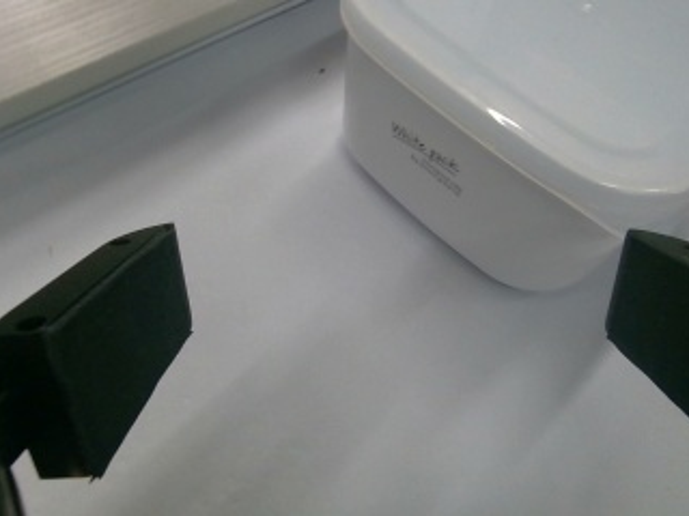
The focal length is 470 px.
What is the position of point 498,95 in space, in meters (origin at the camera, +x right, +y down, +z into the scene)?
(0.036, -0.038, 0.107)

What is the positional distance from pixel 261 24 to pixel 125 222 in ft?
0.382

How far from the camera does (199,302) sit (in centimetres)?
14.7

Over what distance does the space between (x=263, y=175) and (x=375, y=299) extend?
6.3 centimetres

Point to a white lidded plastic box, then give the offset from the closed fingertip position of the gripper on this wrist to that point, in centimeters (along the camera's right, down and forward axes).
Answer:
(565, 119), offset (3.6, -3.4, -0.5)

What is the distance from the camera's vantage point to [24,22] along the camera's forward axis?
0.184m

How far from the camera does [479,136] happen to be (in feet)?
0.360

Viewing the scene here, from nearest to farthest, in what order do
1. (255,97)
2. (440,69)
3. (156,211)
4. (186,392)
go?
(440,69), (186,392), (156,211), (255,97)

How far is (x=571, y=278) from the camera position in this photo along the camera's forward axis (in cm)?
14.3

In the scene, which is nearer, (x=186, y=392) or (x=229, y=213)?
(x=186, y=392)

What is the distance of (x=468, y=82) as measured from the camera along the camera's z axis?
109mm

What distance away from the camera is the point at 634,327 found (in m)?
0.083

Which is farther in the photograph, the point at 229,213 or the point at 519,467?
the point at 229,213

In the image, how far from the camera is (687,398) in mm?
72

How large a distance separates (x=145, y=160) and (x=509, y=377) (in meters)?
0.146

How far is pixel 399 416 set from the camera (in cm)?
13.4

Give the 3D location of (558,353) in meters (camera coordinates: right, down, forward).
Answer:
(0.069, 0.031, 0.147)
